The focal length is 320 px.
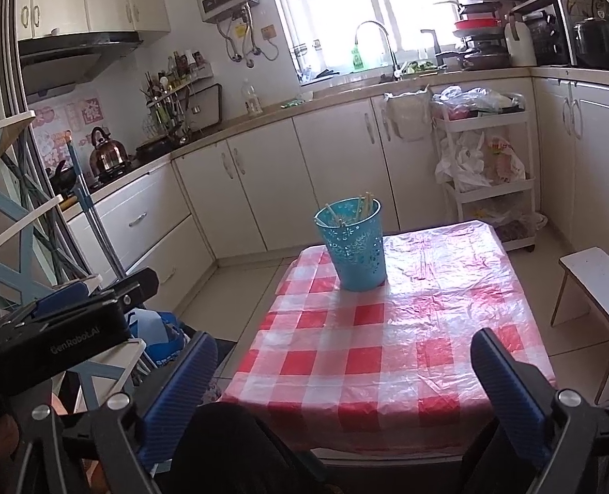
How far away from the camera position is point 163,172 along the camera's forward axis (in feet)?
5.201

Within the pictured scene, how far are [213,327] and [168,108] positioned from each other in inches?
58.89

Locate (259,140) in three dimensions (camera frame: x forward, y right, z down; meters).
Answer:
(1.488, -0.227, -0.517)

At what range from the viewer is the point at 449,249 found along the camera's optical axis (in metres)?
0.656

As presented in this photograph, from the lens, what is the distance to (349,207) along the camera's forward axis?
67.5 cm

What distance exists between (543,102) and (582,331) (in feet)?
3.031

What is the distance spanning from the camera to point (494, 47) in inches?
43.33

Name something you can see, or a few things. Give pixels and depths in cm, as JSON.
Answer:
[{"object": "teal perforated holder", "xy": [353, 244], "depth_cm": 58.0}, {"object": "red-and-white checked cloth", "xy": [394, 340], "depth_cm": 48.9}]

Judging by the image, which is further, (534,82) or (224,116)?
(224,116)

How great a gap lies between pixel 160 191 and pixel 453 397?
1626 mm

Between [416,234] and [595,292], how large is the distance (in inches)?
20.24

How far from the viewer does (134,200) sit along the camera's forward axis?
1378 mm

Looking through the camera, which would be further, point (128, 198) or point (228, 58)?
point (228, 58)

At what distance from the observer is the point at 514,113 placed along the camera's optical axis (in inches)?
35.21

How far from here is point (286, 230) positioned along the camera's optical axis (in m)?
1.717

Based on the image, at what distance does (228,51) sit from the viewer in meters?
1.757

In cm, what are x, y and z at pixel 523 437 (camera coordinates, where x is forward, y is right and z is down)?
(6.4, 6.2, 5.7)
